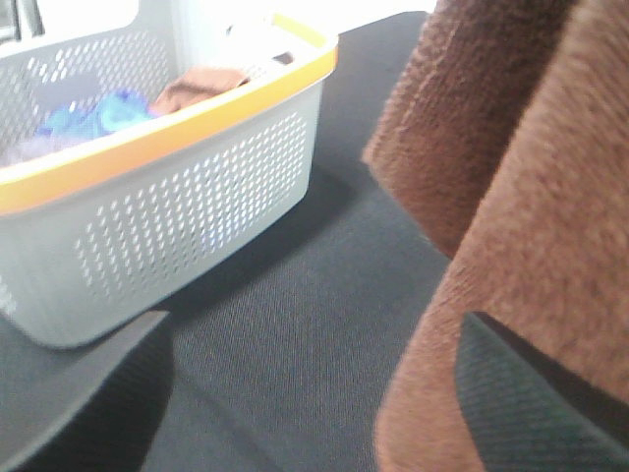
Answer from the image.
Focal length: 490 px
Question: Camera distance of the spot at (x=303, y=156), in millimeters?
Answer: 451 millimeters

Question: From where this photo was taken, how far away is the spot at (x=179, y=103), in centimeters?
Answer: 57.2 centimeters

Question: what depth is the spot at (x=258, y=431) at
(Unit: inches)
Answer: 13.7 inches

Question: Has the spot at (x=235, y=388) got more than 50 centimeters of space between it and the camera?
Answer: Nope

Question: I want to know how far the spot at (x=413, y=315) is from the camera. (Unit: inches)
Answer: 16.9 inches

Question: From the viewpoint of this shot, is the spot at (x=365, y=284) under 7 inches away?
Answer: Nope

